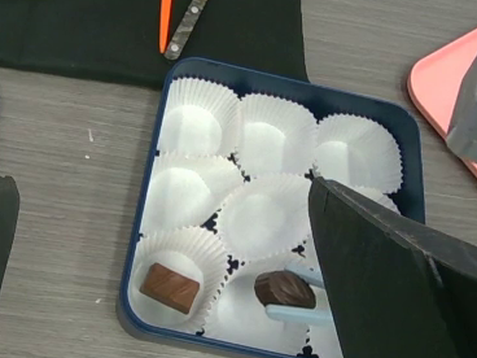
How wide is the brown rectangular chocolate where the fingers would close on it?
0.020 m
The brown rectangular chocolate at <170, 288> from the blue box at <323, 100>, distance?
0.175 m
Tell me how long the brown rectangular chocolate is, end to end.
0.033 m
